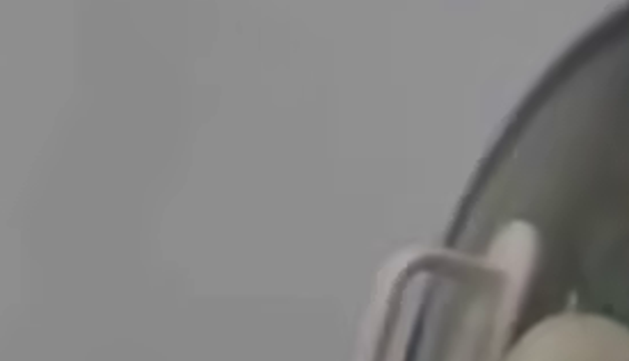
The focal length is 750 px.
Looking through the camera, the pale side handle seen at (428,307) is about 396 millimeters away.
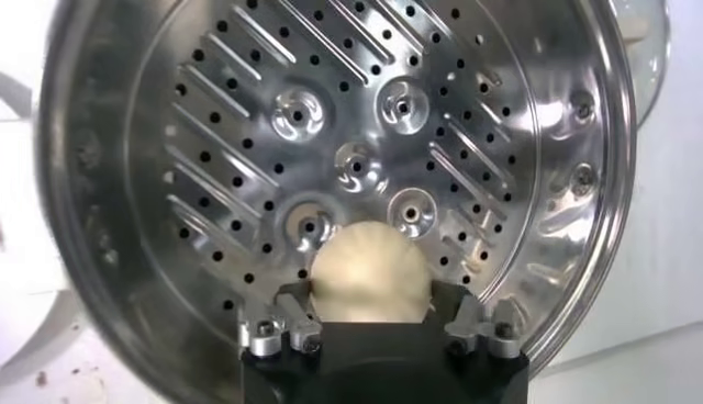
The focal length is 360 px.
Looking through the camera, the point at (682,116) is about 488 millimeters away.
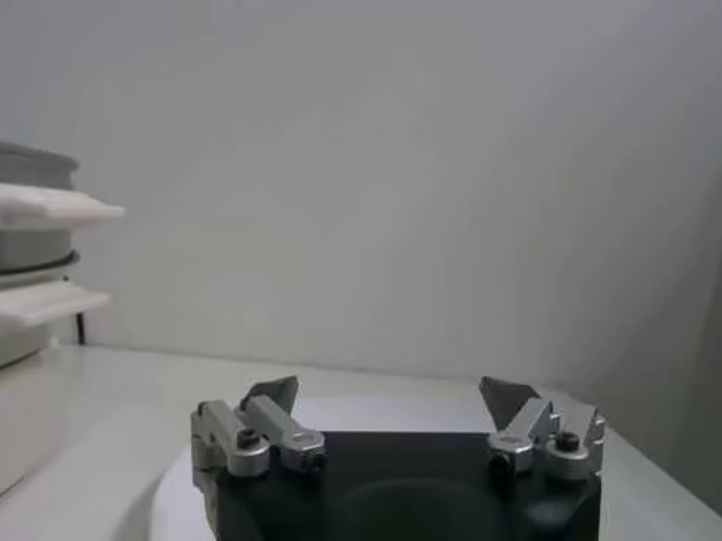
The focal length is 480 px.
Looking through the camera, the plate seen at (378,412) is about 463 millimeters away.
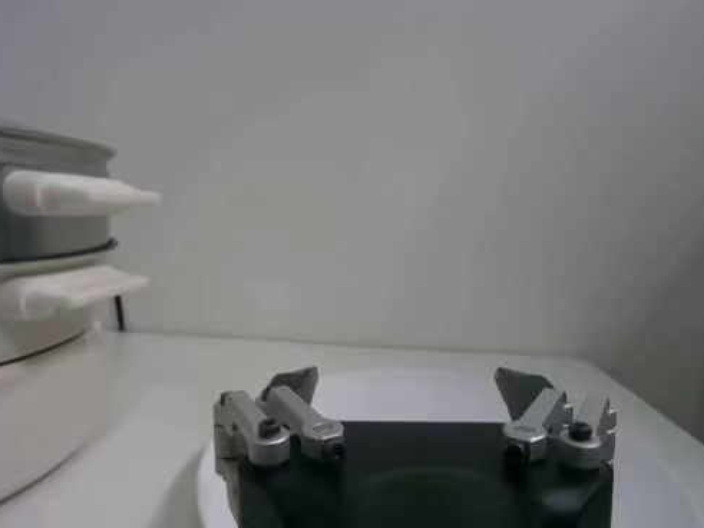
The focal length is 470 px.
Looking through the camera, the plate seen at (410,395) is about 453 millimeters away.
